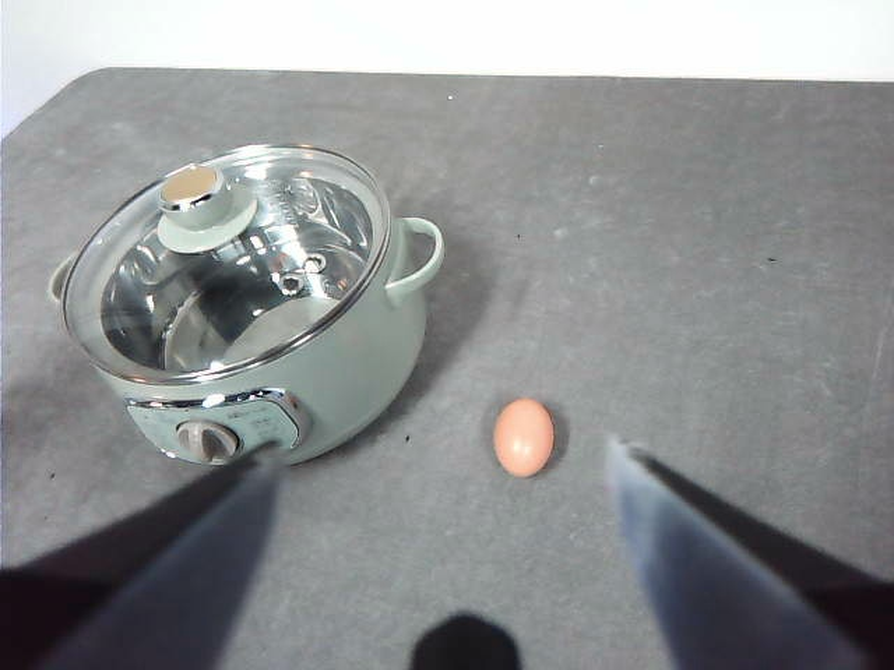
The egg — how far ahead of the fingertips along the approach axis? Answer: 26.7 cm
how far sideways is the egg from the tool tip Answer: 4.8 cm right
